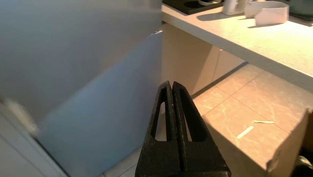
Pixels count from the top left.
Question: Say how much deeper the tiled floor at <235, 103> sits than pixel <224, 153>. Report lengths in centimeters. Number only.
Answer: 31

Question: Find the depth of pixel <211, 86>. Report lengths in centimeters. Number only.
Answer: 163

Question: what is distance between the tiled floor at <235, 103> and pixel <268, 79>
Report lengths in centimeters. Number only.
Answer: 50

Question: camera to pixel <268, 79> distance pls
Report lengths in centimeters. Number only.
Answer: 168

Question: Range to pixel <57, 49> (centimeters)? Number only.
Answer: 54

Question: Give me the range from the camera to pixel <288, 140>. Report lengths in centimeters. Number only.
Answer: 103

Question: In this picture, how far from the camera is pixel <214, 107> (centimeters)? Number only.
Answer: 145

